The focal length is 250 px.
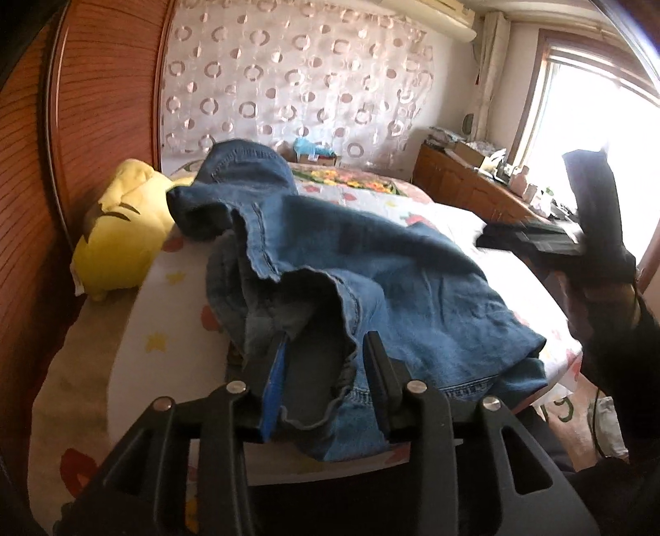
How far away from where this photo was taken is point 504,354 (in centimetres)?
18.1

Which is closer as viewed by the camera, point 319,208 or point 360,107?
point 319,208

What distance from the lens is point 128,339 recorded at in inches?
6.68

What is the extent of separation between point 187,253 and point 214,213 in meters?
0.06

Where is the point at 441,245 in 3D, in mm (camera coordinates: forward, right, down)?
(251, 122, -31)

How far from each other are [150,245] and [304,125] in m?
1.81

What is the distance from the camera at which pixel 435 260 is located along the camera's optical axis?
253 mm

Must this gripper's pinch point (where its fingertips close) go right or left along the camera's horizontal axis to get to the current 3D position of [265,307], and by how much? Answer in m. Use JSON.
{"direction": "left", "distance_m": 0.037}

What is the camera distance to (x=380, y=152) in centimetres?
204.8

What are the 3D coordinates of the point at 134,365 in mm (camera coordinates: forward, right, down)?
(155, -159, 75)

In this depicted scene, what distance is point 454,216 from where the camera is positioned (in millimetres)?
546

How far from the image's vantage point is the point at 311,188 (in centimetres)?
48.2

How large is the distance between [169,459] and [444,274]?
0.895ft

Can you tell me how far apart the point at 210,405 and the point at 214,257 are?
0.14 metres

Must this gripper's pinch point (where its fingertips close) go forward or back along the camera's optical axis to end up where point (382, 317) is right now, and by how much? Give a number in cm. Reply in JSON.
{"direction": "forward", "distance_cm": 7.2}

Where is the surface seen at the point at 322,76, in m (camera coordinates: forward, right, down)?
(1.546, -0.037, -1.554)

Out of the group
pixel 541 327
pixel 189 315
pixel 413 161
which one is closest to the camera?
pixel 189 315

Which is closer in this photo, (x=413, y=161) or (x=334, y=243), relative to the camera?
(x=334, y=243)

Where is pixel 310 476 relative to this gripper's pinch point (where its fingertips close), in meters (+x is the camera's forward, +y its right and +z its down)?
(0.003, -0.011, 0.104)

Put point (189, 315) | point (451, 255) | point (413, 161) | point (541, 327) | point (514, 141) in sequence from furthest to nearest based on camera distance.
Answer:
point (413, 161) > point (514, 141) > point (541, 327) > point (451, 255) > point (189, 315)

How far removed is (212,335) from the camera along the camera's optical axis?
0.20m

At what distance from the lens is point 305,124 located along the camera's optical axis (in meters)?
1.81

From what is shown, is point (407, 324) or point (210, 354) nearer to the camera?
point (210, 354)

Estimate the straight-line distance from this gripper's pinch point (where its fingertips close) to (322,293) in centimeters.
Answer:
3.1

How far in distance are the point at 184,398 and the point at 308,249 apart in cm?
16.5

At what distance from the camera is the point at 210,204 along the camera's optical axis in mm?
254

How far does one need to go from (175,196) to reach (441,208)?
563 millimetres
